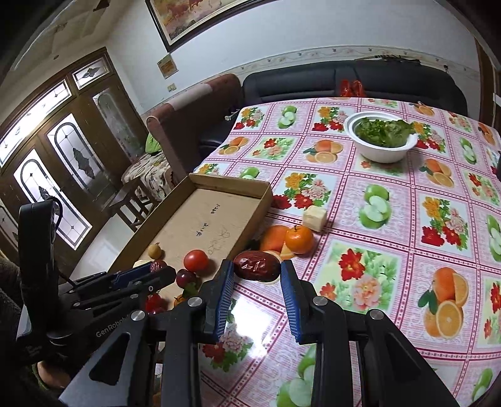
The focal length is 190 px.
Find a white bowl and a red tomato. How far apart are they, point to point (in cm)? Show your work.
White bowl: pixel (379, 154), depth ≈ 26.8 cm
Red tomato: pixel (195, 260), depth ≈ 24.5 cm
Difference in the image plane ≈ 33.5 cm
Depth difference = 26.8 - 24.5 = 2.3 cm
Straight-line distance = √(difference in the image plane² + depth difference²) = √(33.5² + 2.3²) = 33.6 cm
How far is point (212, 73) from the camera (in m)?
1.64
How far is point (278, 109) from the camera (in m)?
0.49
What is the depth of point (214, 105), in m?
1.42
